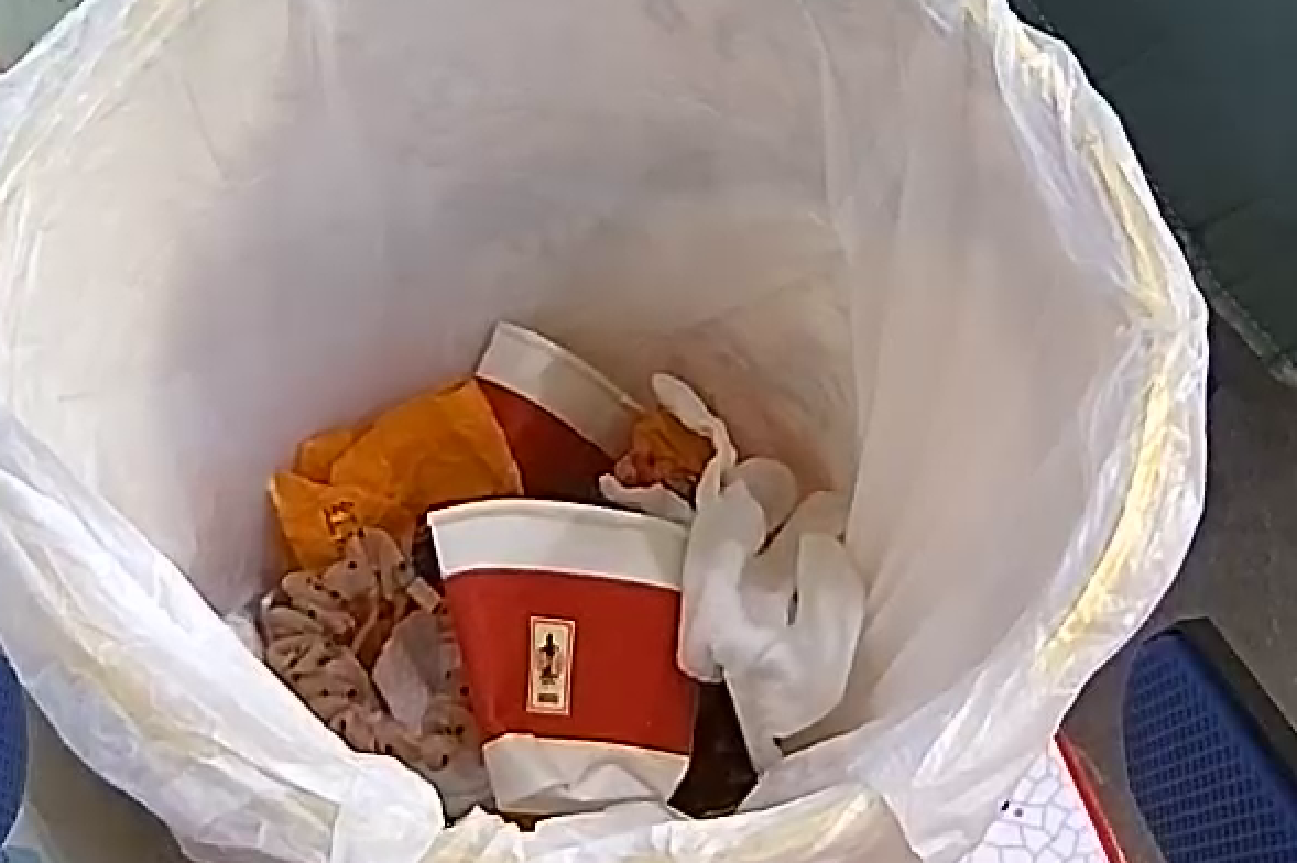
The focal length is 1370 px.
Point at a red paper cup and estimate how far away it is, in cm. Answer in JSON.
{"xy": [564, 595], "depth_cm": 38.1}
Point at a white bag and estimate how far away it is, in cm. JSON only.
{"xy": [685, 108], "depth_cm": 38.3}
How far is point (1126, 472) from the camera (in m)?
0.238
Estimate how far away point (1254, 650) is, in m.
0.664
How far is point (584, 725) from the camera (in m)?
0.374
